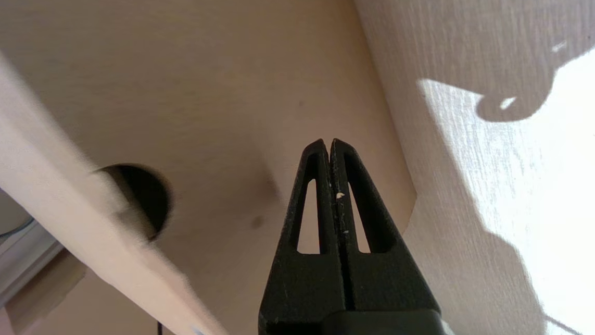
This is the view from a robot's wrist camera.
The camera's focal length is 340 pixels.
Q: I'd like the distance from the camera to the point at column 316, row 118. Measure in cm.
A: Estimated at 15.2 cm.
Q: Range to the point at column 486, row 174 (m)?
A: 0.198 m.
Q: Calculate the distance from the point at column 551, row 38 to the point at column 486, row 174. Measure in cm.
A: About 8.9 cm, straight-line.
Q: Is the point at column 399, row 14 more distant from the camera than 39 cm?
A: no
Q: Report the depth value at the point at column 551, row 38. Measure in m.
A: It's about 0.129 m away.
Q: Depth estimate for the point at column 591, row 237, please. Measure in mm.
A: That's 195 mm.
